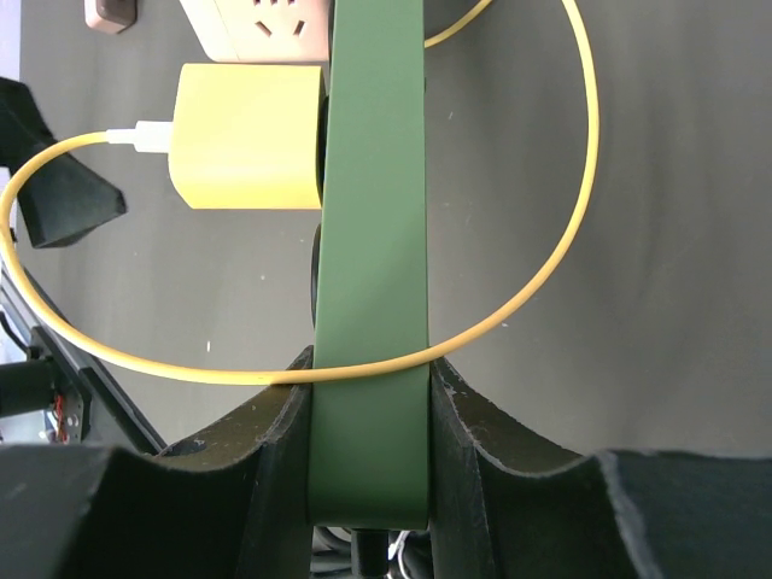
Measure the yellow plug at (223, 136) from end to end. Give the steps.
Physical span ~ 4.4 cm
Opposite edges: (172, 135), (318, 138)
Span in the image = sqrt((318 - 172)**2 + (138 - 135)**2) = 146 px
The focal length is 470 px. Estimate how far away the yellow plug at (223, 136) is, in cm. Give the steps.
Depth = focal length * physical span / span in the image = 470 * 4.4 / 146 = 14.2 cm
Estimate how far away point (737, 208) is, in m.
0.147
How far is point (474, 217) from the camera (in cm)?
20.7
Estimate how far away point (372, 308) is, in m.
0.121
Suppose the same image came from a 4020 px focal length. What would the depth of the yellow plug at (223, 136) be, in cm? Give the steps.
Depth = focal length * physical span / span in the image = 4020 * 4.4 / 146 = 121.2 cm
